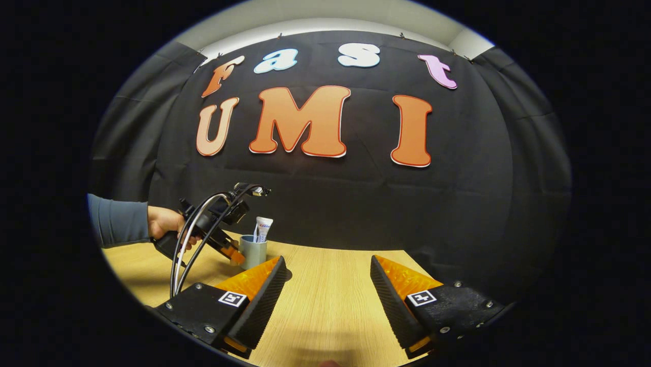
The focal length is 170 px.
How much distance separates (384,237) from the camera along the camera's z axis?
0.561 metres

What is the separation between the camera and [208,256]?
0.377 metres

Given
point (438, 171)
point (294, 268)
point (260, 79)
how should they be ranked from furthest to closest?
point (260, 79) > point (438, 171) > point (294, 268)

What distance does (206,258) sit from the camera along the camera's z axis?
0.359 metres

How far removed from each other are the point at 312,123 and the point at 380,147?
245mm

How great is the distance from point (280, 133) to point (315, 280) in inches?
21.48

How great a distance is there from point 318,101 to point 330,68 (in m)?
0.203

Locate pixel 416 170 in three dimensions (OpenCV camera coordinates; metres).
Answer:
(0.312, -0.054, 0.500)

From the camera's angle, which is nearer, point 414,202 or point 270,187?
point 414,202

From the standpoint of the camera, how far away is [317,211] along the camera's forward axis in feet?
1.878

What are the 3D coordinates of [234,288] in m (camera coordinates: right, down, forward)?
(-0.063, 0.080, 0.076)

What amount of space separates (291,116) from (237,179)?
35.1 cm

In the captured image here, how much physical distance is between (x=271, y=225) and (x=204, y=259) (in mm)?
314

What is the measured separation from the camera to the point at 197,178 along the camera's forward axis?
632 millimetres

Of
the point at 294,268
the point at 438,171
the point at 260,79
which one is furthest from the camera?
the point at 260,79

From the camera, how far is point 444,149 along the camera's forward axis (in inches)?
18.54

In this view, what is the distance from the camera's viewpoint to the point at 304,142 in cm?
53.6

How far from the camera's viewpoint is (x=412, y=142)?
1.598 feet

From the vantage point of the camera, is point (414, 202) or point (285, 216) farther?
point (285, 216)

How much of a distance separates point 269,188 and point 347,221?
317 millimetres

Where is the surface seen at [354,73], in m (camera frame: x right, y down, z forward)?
(0.111, -0.485, 0.489)

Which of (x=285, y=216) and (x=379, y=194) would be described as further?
(x=285, y=216)

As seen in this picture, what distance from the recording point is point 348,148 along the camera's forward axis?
521 millimetres
